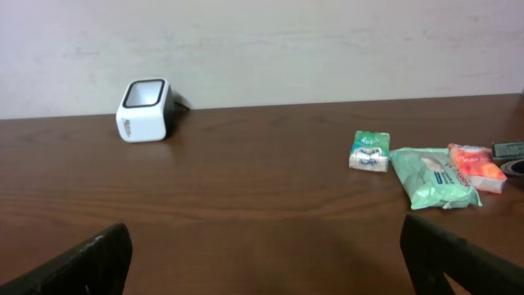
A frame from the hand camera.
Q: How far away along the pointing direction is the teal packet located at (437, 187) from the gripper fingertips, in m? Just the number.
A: 0.189
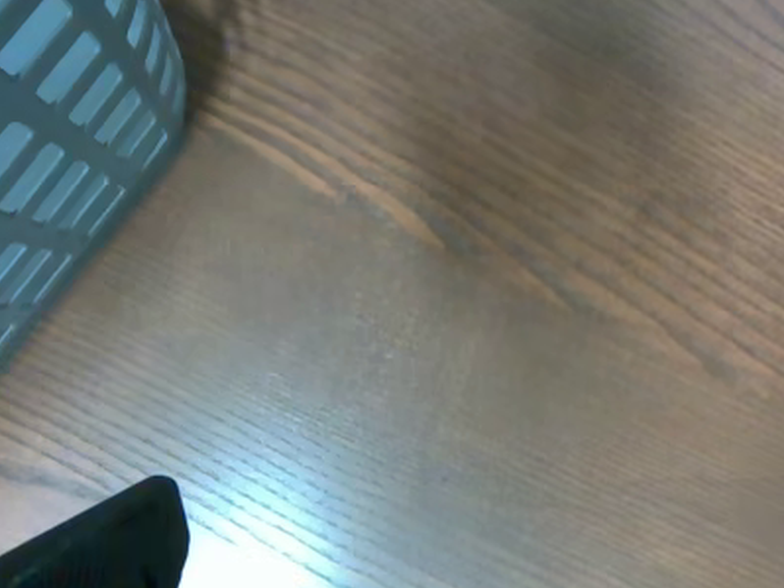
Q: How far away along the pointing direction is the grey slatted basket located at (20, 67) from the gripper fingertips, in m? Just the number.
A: 0.111
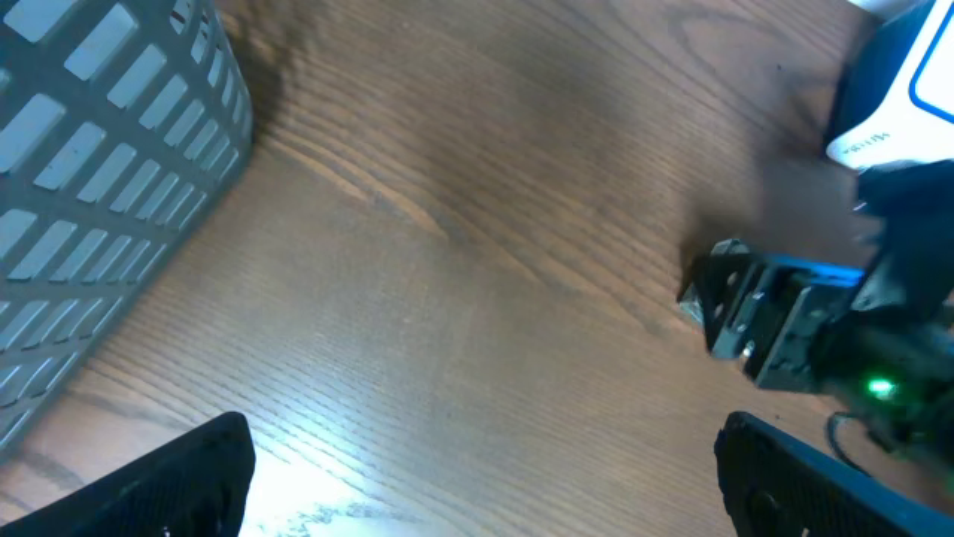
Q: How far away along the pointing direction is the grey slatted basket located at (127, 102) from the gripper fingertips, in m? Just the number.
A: 0.111
